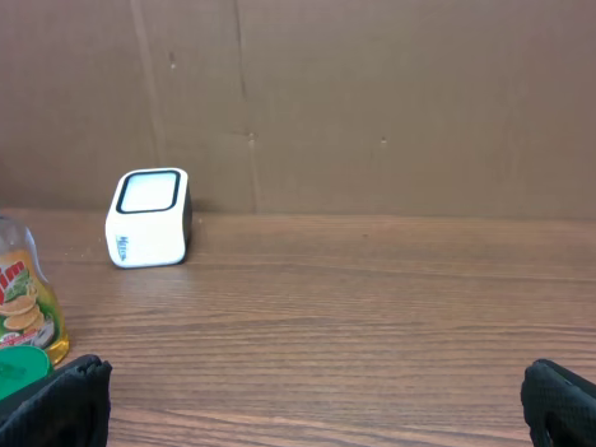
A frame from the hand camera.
lateral correction for the yellow bottle located at (0, 293) (mm; positive means right) = -245
approach-axis distance from fingertips to the yellow bottle located at (0, 293) (mm) = 184
